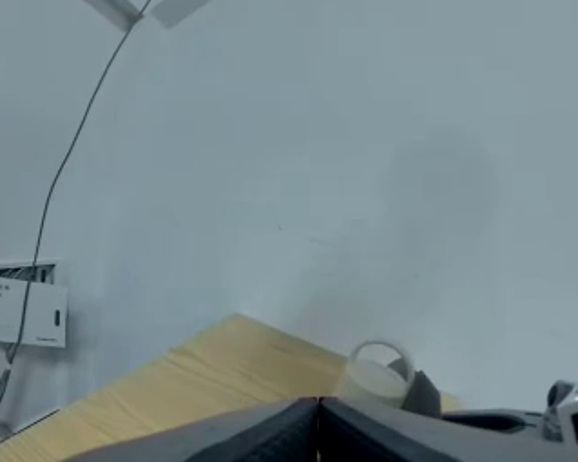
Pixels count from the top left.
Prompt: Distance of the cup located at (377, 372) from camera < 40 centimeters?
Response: yes

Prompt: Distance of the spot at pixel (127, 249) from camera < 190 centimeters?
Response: yes

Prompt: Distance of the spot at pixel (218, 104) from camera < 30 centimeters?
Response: no

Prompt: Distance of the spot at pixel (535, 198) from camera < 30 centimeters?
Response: no

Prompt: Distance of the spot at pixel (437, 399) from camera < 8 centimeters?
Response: no

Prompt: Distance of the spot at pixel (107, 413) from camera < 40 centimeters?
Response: yes

